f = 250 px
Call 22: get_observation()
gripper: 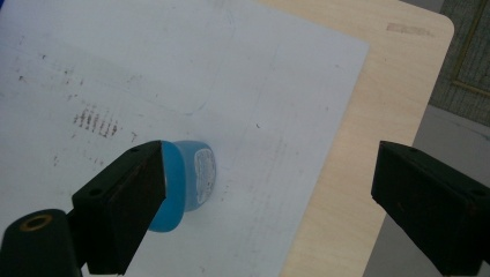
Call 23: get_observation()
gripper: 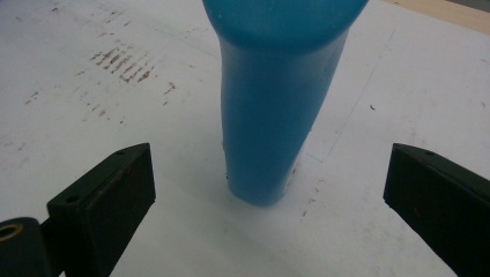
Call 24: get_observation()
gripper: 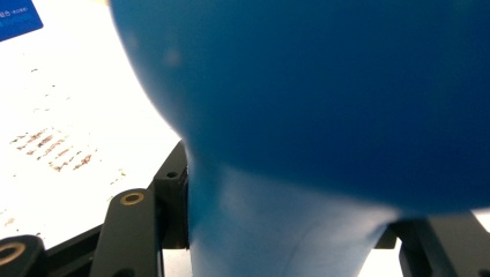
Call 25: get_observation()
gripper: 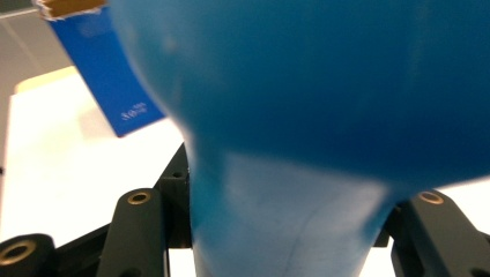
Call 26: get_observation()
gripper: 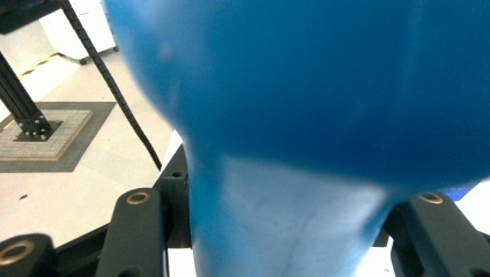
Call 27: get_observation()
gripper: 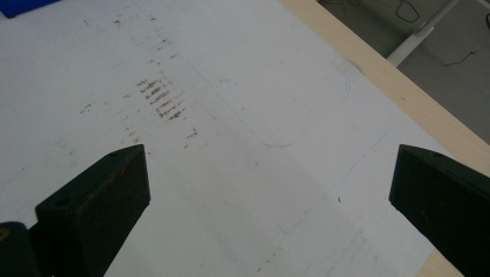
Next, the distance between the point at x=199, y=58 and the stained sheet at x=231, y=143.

13.8 cm.

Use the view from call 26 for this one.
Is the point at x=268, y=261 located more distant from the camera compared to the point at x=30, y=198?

No.

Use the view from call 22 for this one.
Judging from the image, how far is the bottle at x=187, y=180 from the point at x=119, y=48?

28.0 cm.

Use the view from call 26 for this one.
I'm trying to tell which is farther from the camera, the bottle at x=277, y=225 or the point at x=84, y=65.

The point at x=84, y=65.

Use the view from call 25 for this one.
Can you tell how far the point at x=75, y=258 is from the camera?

6.3 cm.

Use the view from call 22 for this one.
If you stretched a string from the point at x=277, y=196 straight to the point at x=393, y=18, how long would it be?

32.5 cm.

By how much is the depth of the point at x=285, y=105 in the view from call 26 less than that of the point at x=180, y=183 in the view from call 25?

3.5 cm.

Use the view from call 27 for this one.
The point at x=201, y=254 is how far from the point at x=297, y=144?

16.9 cm.

